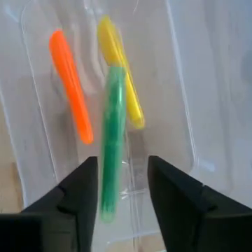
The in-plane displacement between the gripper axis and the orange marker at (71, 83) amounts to 3.4 centimetres to the left and 2.6 centimetres up.
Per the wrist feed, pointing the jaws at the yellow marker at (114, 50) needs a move up.
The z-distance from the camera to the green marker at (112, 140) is 14.2 centimetres.
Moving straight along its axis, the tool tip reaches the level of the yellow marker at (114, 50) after 9.3 centimetres.
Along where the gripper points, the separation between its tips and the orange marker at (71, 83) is 7.7 centimetres.
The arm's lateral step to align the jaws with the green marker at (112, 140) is 0.4 centimetres to the left.
